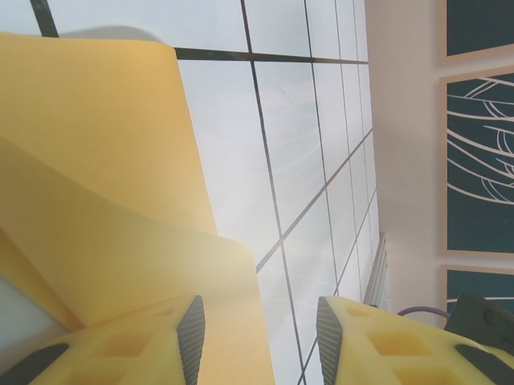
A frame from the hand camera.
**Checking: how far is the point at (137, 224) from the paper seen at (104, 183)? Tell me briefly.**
Around 1.3 cm, point to point.

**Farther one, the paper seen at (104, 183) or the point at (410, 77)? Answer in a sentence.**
That's the point at (410, 77).

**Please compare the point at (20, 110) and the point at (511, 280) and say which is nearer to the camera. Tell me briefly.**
the point at (20, 110)

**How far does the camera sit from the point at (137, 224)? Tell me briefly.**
Somewhere near 8.3 cm.

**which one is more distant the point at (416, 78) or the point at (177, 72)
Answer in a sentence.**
The point at (416, 78) is the farther one.

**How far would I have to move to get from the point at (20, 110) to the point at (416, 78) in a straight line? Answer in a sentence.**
The distance is about 58.9 cm.

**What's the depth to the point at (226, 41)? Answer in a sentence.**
The camera is 13.7 cm from the point at (226, 41).

